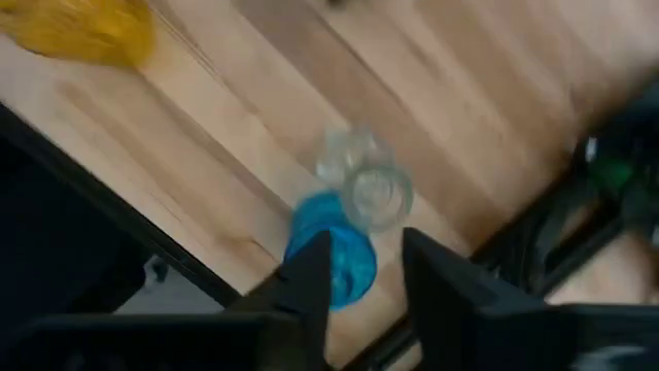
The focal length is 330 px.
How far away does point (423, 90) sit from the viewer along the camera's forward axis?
276mm

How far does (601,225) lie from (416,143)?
0.578 feet

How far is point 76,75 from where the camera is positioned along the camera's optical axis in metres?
0.265

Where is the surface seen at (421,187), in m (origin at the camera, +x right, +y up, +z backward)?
(0.076, 0.000, -0.296)

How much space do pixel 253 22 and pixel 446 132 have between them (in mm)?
180

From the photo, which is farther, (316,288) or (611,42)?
(611,42)

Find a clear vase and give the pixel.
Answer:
(360, 186)

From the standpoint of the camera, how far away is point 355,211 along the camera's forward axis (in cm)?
17.2

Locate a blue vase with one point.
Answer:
(337,253)

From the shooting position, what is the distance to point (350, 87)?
27.4 cm

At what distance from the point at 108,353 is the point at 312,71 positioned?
0.851 ft

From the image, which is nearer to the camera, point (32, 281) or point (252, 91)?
point (252, 91)

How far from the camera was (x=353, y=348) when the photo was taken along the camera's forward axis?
0.333 m

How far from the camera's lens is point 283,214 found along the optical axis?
0.978 ft

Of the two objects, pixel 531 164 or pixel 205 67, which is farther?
pixel 531 164

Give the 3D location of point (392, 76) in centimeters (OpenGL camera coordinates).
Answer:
(4.7, 9.0, -27.3)

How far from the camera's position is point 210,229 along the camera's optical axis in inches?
11.78

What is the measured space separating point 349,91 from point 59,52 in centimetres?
18.9

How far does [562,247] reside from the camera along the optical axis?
29.3 centimetres
